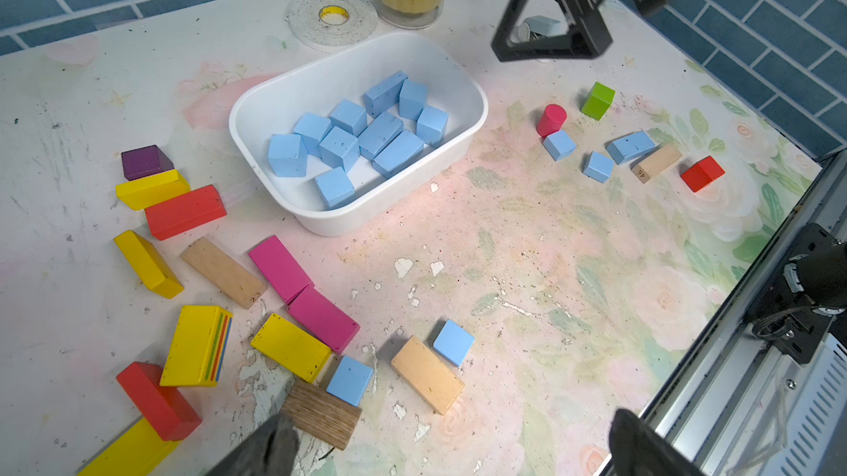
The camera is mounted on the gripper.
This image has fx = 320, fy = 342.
Should a rope on the yellow block near <139, 250> be pulled leftwards to centre it in the frame? Answer: no
If the picture stays fixed, which way must the frame move to put the yellow block near <139, 250> in the centre, right or left? Answer: left
